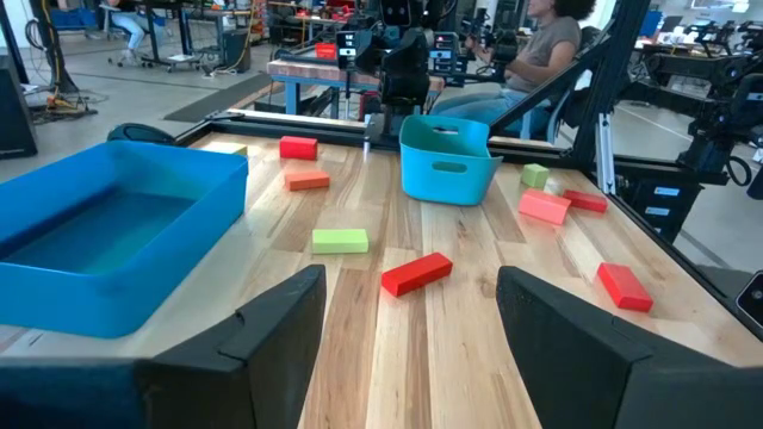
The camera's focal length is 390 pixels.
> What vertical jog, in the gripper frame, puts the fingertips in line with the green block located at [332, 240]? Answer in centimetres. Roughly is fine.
11 centimetres down.
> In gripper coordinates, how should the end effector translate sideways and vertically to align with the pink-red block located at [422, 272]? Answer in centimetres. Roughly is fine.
3 centimetres to the right / 13 centimetres down.
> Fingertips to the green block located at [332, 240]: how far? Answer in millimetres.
323 millimetres.
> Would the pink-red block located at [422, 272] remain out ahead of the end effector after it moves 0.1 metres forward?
Yes.
